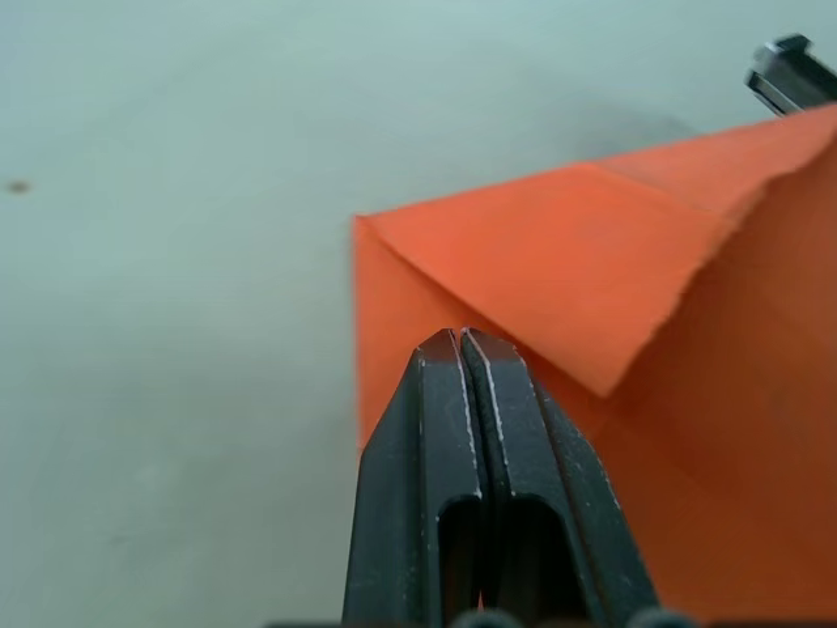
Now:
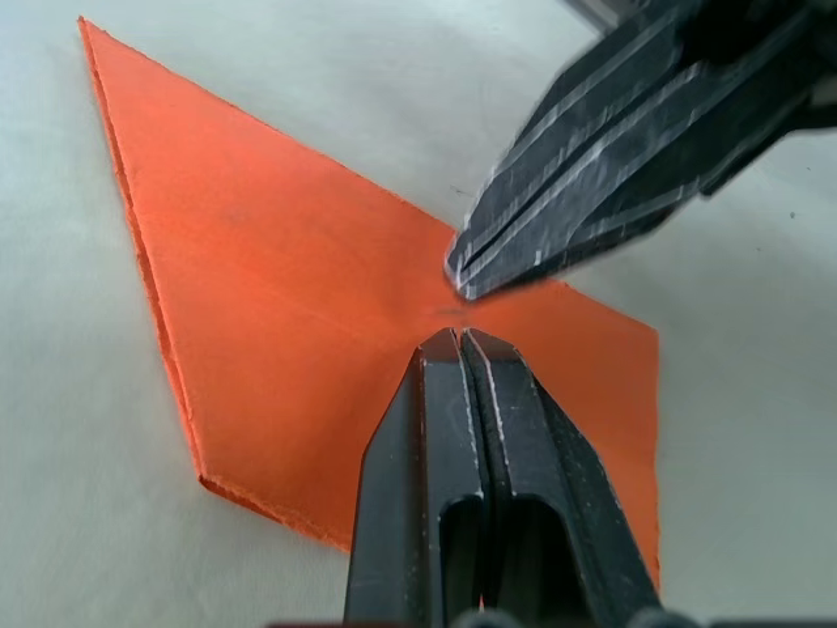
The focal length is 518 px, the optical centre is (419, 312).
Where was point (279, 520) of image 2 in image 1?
out of view
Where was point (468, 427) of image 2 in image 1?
on the gripper
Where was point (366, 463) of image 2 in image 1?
on the gripper
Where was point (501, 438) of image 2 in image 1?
on the gripper
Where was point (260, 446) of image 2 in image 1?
out of view
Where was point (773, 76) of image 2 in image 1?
out of view
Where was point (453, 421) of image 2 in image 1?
on the gripper
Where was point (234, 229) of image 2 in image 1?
hidden
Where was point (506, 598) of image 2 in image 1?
on the gripper
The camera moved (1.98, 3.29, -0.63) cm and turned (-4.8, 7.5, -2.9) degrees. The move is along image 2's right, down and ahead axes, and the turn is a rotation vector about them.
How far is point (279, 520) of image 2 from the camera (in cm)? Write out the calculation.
Same point in image 1: out of view, so can't triangulate
Depth ≈ 8.0 cm
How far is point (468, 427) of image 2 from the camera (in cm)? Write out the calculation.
Same point in image 1: it moves with the camera, so can't triangulate
Depth ≈ 6.4 cm
